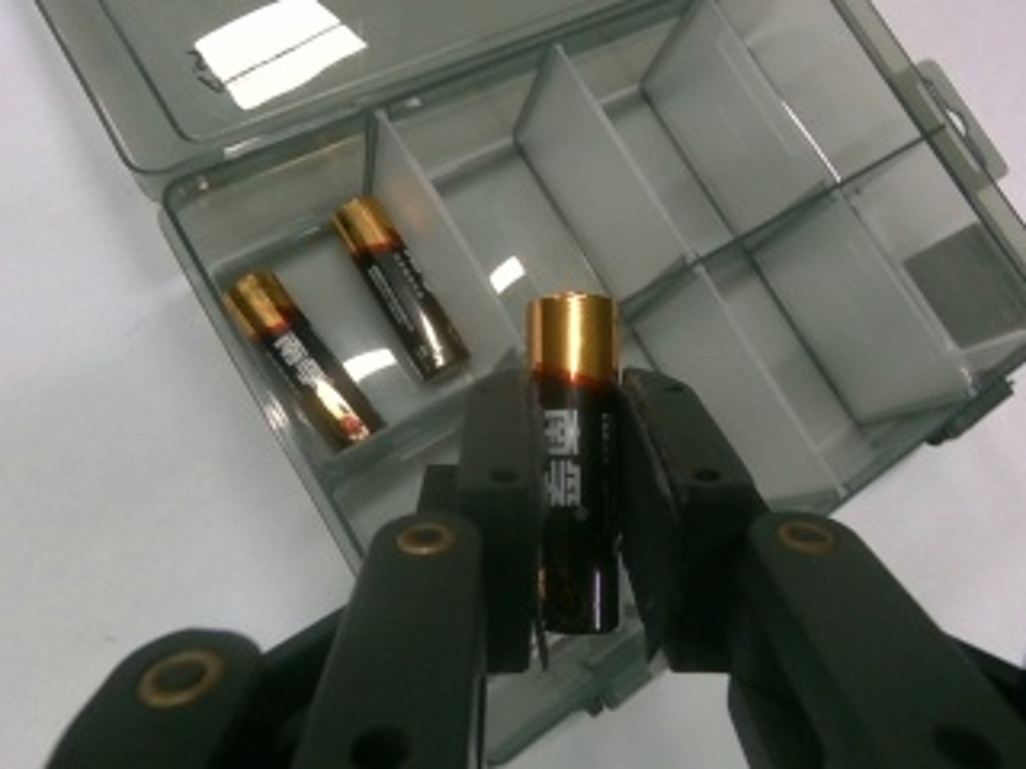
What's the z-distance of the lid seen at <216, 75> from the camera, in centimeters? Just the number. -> 18.6
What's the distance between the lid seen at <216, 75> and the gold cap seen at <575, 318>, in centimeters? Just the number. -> 14.9
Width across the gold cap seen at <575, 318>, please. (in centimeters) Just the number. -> 1.2
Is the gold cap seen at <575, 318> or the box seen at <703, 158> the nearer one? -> gold cap
